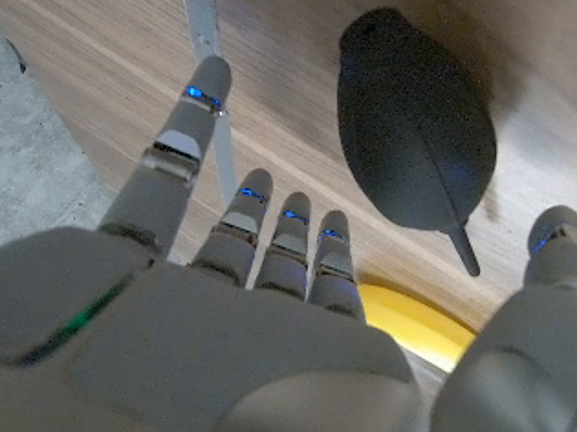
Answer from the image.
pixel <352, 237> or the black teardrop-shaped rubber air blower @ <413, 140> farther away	pixel <352, 237>
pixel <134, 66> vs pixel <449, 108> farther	pixel <134, 66>
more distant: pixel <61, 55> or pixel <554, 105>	pixel <61, 55>
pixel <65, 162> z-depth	549 mm
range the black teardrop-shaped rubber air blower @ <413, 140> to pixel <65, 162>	529 mm
